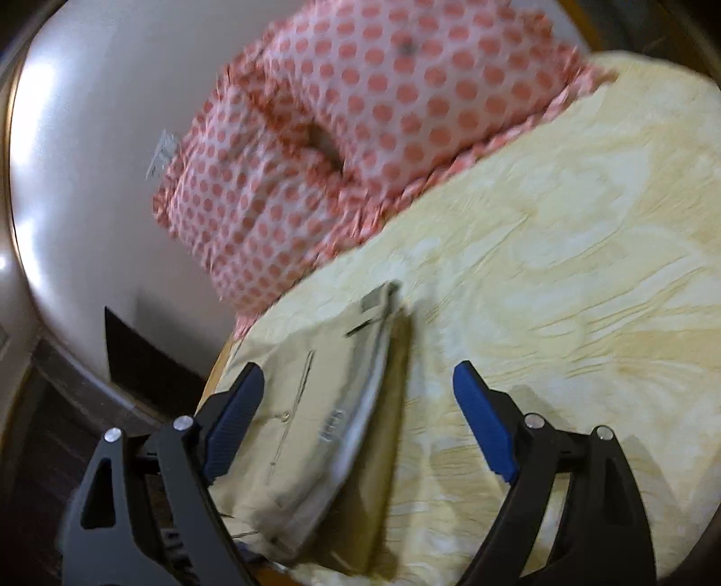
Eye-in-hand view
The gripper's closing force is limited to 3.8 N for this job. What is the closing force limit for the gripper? 3.8 N
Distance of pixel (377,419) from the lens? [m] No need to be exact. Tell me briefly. Around 0.16 m.
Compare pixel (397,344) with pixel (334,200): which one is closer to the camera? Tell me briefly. That's pixel (397,344).
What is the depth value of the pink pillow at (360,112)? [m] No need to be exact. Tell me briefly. I'd say 0.32 m.
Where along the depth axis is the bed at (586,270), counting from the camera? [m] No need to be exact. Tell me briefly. I'd estimate 0.12 m.
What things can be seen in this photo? Two pillows, a folded beige garment, a bed with a patterned sheet, a wall and the gripper's two fingers are in view.
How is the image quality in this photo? The picture is somewhat soft, with smeared fine detail and dark corners.
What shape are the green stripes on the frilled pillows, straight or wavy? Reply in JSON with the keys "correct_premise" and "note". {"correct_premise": false, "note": "The frilled pillows have no green stripes; they are pink with darker pink or coral dots."}
